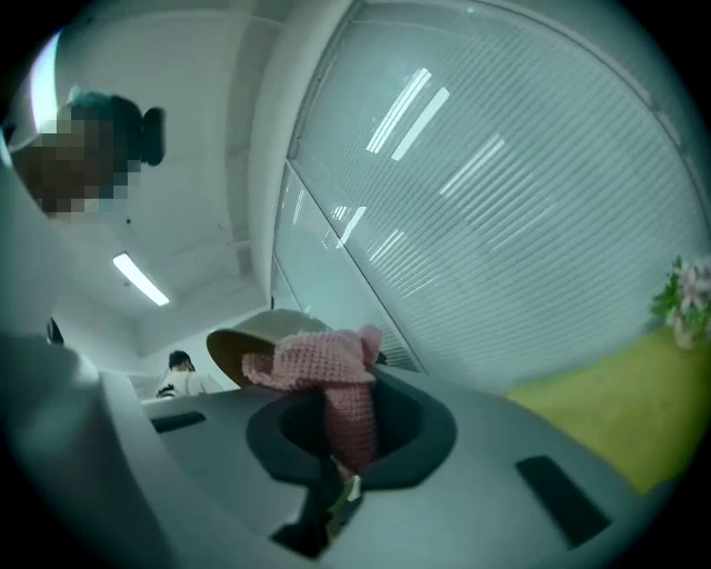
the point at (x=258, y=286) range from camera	332.6 cm.
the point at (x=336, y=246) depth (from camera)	85.0 cm.
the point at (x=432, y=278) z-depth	52.0 cm.
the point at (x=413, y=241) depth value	52.9 cm.
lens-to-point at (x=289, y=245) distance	132.9 cm.
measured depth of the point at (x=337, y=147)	62.6 cm.
